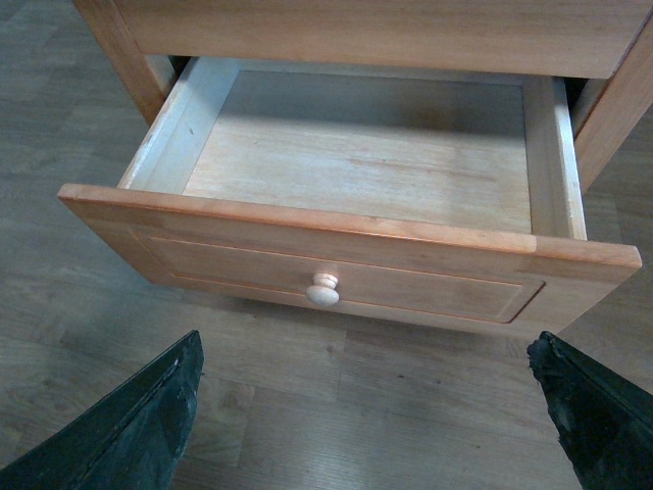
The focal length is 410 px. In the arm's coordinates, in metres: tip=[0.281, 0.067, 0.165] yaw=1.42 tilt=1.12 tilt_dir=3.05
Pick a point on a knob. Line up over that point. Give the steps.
Knob: pixel (322, 293)
Where the gripper would land: (370, 487)
Offset right in the picture ~ -0.028 m
Offset up in the picture ~ 0.102 m
Picture right, in the arm's axes = (cos(yaw), sin(yaw)) = (cos(1.42), sin(1.42)) = (0.150, 0.989)
Picture up, in the arm's axes = (-sin(yaw), cos(yaw)) = (-0.989, 0.150)
Move = offset right * picture right + offset up * picture up = -0.028 * (0.150, 0.989) + 0.102 * (-0.989, 0.150) = (-0.105, -0.012) m
New position = tip + move = (0.281, 0.067) + (-0.105, -0.012) = (0.176, 0.055) m
Length of the move = sqrt((-0.105)**2 + (-0.012)**2) = 0.106 m
Already lined up (within 0.02 m)? 0.106 >= 0.02, so no
